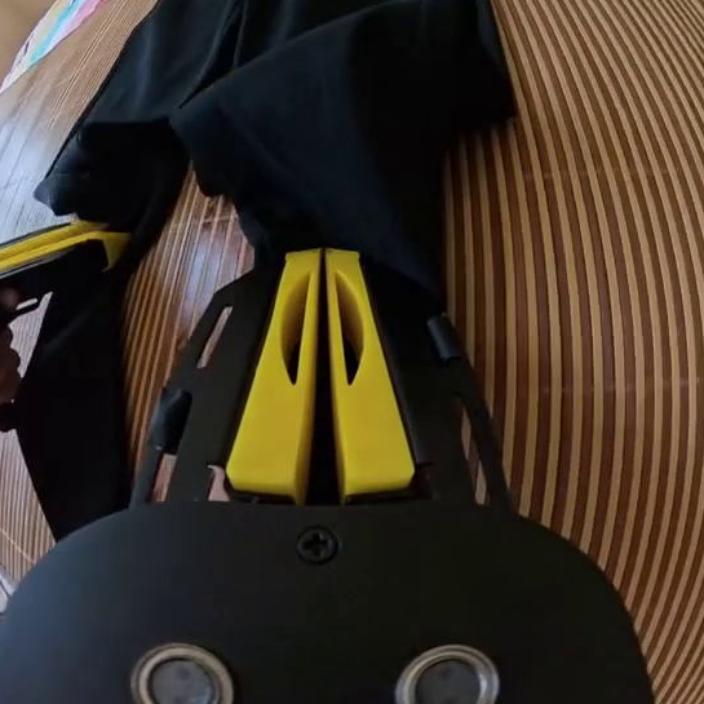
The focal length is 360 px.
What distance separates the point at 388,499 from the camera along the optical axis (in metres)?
0.07

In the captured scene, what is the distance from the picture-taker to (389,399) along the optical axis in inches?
3.08

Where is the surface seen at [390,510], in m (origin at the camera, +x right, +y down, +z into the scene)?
(0.006, 0.025, 0.056)

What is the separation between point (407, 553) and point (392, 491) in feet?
0.05

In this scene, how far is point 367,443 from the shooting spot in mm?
71

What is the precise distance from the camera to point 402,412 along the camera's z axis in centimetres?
7.7

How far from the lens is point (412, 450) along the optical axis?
0.07m

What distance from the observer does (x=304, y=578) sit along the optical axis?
0.05 metres

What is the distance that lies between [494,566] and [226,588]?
0.04 m

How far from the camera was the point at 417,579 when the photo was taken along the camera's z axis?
0.162 feet

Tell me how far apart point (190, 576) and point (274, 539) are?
1.4 centimetres

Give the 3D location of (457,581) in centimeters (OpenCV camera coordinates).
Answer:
(1.6, 3.5, 4.9)

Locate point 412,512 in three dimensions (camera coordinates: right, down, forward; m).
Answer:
(0.010, 0.026, 0.056)

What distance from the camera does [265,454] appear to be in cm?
6.8

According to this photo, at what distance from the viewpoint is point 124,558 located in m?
0.05
